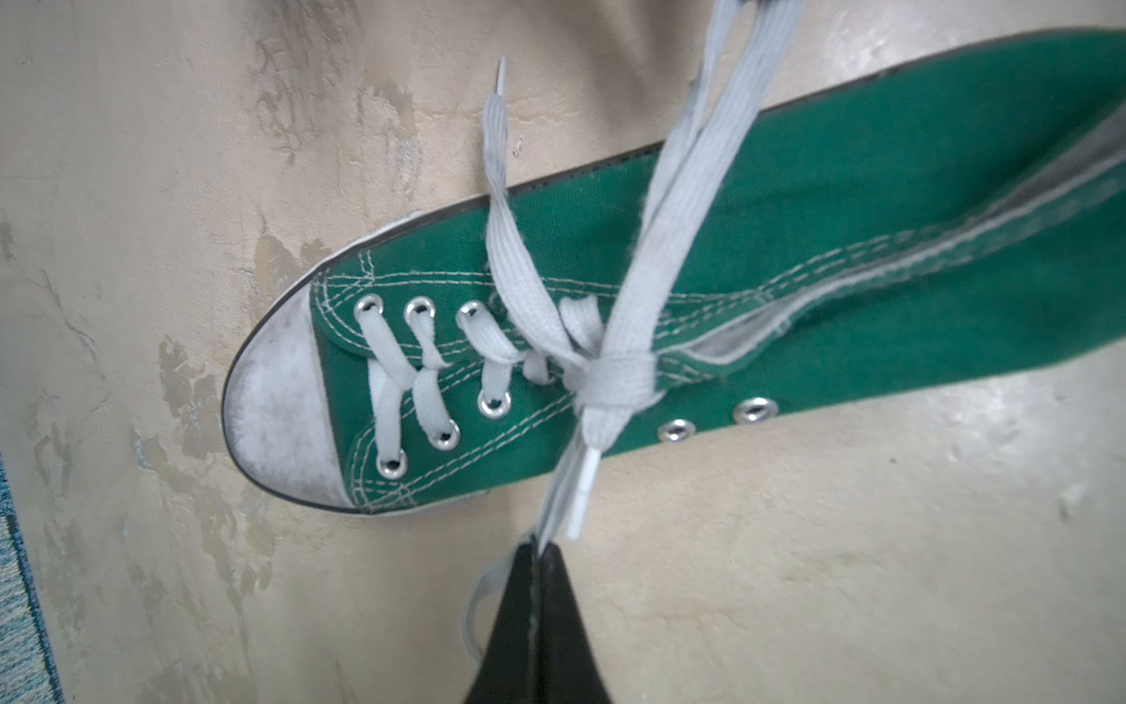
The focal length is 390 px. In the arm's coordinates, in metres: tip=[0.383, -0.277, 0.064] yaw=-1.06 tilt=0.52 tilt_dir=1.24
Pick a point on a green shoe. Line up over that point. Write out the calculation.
Green shoe: pixel (909, 247)
Where the gripper would land: (586, 481)
Gap right in the image ≈ 0.070 m
Gap up in the image ≈ 0.068 m
Image right, in the arm's axes = (cos(yaw), sin(yaw)) = (cos(-1.06), sin(-1.06)) = (0.489, -0.872)
Image up, in the arm's axes = (-sin(yaw), cos(yaw)) = (0.872, 0.489)
Move = gap right × image right + gap up × image up = 0.070 × (0.489, -0.872) + 0.068 × (0.872, 0.489) = (0.094, -0.028) m
New position = tip + move = (0.383, -0.277) + (0.094, -0.028) = (0.477, -0.305) m
Distance to move = √(0.094² + (-0.028)²) = 0.098 m
Lined up before the move (within 0.02 m)? 0.098 ≥ 0.02, so no
